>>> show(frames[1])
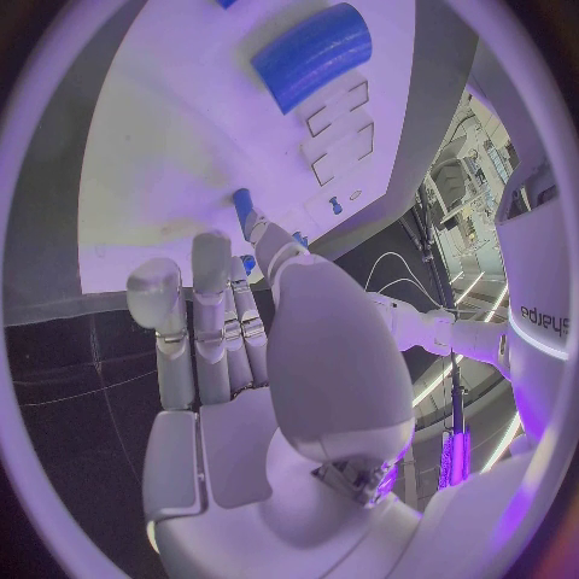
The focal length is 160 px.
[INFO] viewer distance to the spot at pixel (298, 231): 28.1 cm
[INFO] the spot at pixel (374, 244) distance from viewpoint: 69.6 cm
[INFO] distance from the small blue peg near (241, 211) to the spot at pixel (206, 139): 5.7 cm
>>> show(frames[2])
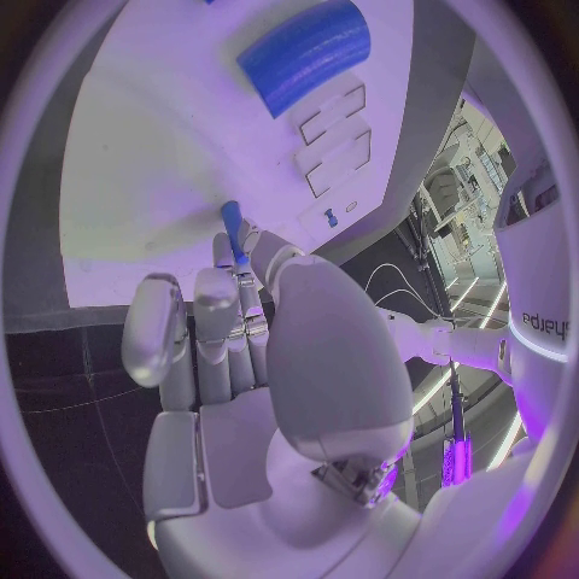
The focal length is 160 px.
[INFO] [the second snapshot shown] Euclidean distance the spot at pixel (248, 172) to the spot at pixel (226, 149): 2.9 cm
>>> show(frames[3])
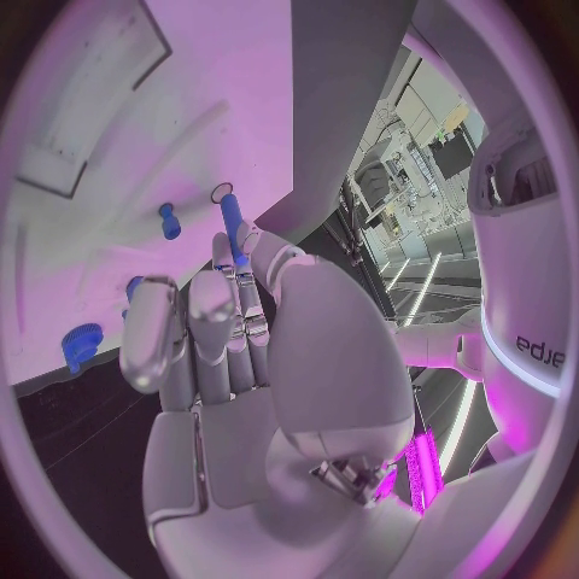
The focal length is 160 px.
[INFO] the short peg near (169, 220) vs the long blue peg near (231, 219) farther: the long blue peg
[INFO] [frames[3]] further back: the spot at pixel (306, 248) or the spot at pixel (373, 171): the spot at pixel (373, 171)
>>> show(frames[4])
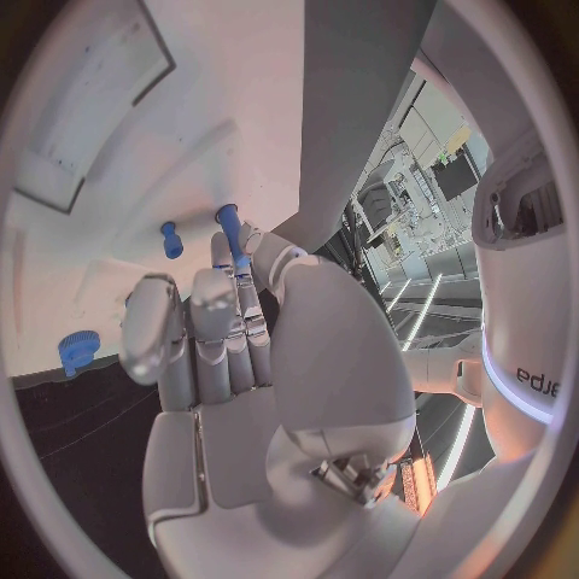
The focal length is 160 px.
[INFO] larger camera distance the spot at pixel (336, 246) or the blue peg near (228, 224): the spot at pixel (336, 246)
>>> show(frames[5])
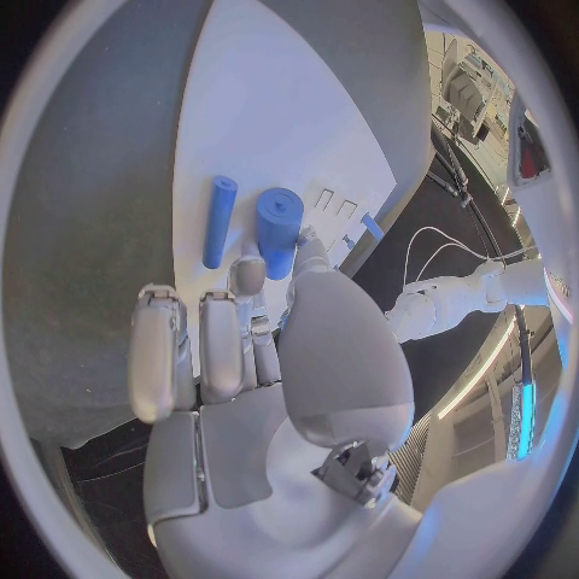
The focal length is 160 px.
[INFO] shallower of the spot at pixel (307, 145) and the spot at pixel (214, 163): the spot at pixel (214, 163)
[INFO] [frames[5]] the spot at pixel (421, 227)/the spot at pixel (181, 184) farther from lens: the spot at pixel (421, 227)
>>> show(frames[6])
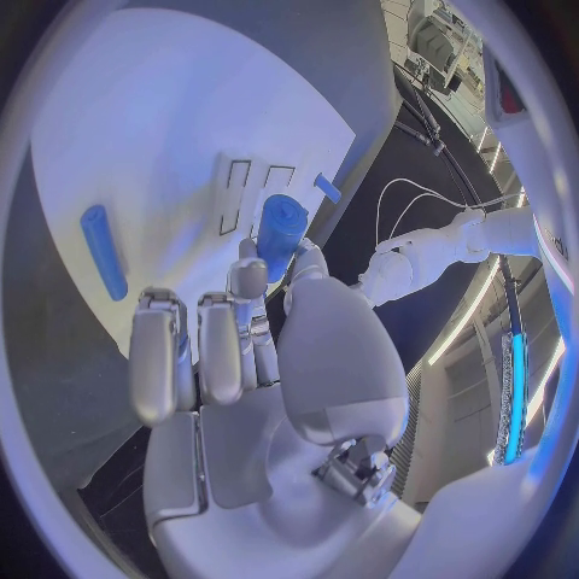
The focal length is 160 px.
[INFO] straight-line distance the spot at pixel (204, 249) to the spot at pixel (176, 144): 8.5 cm
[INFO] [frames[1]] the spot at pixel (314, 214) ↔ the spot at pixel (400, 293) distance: 65.0 cm
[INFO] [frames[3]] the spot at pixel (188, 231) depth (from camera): 14.8 cm
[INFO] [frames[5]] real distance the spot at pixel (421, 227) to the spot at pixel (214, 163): 82.5 cm
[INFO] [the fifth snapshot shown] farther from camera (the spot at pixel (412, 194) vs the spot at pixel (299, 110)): the spot at pixel (412, 194)
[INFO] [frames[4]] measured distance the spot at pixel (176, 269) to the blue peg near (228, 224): 8.3 cm
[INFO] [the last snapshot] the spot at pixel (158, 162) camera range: 6.6 cm
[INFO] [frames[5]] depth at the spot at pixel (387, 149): 17.3 cm
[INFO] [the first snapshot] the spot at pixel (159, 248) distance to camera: 14.3 cm
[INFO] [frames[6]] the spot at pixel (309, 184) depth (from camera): 23.5 cm
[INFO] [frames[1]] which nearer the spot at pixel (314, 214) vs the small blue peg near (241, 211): the small blue peg near (241, 211)
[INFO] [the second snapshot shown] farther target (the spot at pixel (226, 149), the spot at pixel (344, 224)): the spot at pixel (344, 224)
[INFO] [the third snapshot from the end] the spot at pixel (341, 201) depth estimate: 33.0 cm
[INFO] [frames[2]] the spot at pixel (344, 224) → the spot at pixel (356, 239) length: 18.7 cm
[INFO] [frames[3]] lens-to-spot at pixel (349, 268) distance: 66.7 cm
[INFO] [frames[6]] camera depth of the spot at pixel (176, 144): 6.8 cm
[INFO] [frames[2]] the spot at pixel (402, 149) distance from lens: 16.6 cm
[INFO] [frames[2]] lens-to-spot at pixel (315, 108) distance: 8.6 cm
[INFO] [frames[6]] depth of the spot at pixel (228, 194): 12.0 cm
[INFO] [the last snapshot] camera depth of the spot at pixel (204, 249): 14.4 cm
